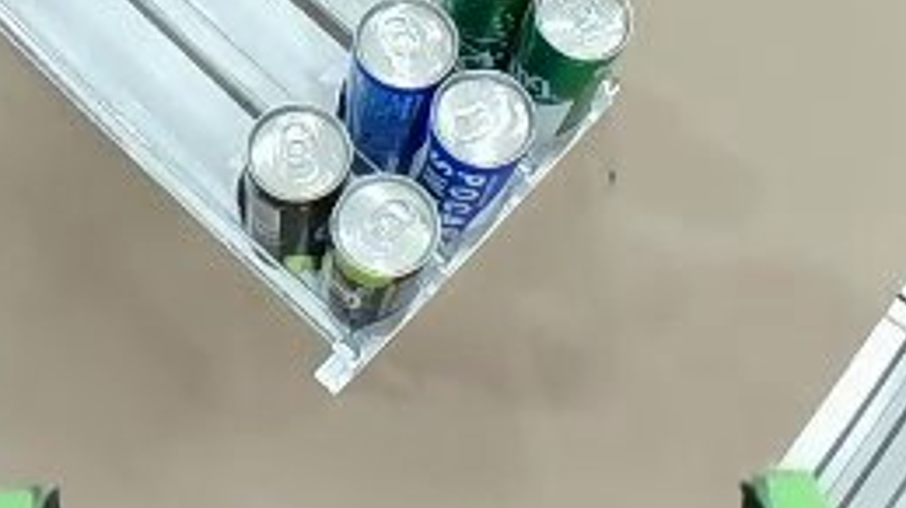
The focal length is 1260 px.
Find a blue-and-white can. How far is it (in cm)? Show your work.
Pixel: (484, 117)
Edge pixels: (427, 150), (520, 167)
Size in the image = √((520 − 427)² + (167 − 150)²) = 95 px
True size ≈ 4.5 cm
Distance = focal length × true size / size in the image = 1260 × 4.5 / 95 = 59.7 cm
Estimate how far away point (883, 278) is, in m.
0.750
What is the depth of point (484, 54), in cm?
69.8
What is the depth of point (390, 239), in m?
0.591
